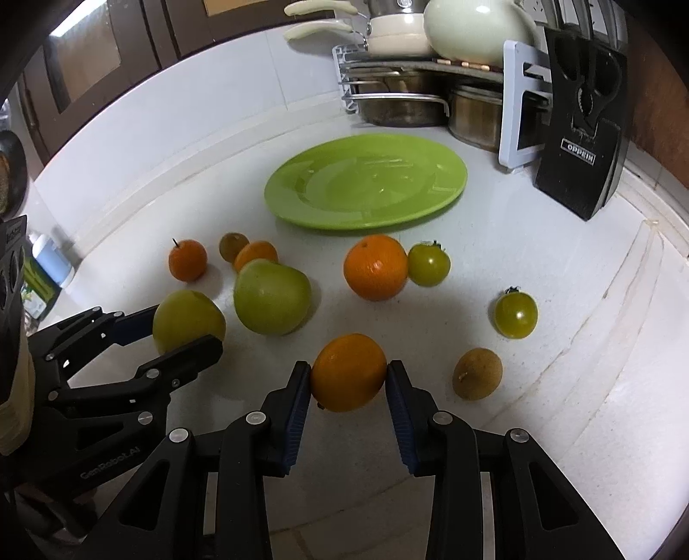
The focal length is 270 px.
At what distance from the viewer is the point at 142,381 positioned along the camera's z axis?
3.40 inches

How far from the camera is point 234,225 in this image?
0.270 meters

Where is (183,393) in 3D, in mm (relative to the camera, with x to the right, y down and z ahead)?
(-118, 70, 154)

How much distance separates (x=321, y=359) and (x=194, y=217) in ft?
1.026

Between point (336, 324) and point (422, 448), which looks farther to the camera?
point (336, 324)

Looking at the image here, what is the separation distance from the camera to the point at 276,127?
0.451 meters

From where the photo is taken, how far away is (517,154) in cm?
23.3

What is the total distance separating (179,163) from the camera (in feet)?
1.316

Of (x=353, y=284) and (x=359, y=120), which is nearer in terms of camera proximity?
(x=353, y=284)

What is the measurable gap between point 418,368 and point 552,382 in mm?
87

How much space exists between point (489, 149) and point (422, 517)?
41.4 centimetres

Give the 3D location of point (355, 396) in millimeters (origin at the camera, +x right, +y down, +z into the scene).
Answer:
(3, 42, 105)

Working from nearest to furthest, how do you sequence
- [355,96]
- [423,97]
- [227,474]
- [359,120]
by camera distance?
[227,474] → [423,97] → [355,96] → [359,120]

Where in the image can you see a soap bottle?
(51, 258)

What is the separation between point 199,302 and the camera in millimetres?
140

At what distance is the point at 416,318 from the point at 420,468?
0.111 meters

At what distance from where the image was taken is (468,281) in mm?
174

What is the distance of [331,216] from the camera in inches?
8.66
